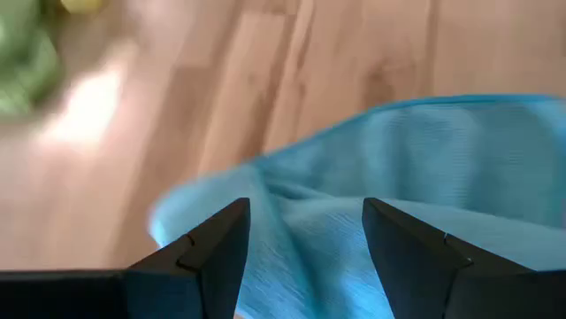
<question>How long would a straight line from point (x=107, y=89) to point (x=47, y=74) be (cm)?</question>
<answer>around 6.1cm</answer>
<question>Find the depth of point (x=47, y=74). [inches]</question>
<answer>around 9.4in</answer>
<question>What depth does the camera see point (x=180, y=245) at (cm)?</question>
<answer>around 6.7cm</answer>
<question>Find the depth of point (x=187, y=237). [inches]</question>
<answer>around 2.8in</answer>
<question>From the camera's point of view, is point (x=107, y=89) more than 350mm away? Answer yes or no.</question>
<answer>no</answer>
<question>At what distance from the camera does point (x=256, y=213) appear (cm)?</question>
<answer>around 14.9cm</answer>
